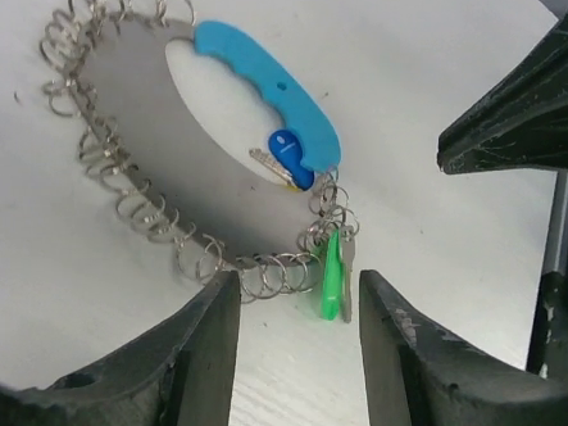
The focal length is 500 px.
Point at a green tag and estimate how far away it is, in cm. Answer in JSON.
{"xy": [332, 271], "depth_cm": 26.0}
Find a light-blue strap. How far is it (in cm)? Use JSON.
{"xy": [218, 40], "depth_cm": 29.6}
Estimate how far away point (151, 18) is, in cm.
28.5
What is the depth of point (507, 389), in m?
0.07
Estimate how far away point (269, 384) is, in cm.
23.9
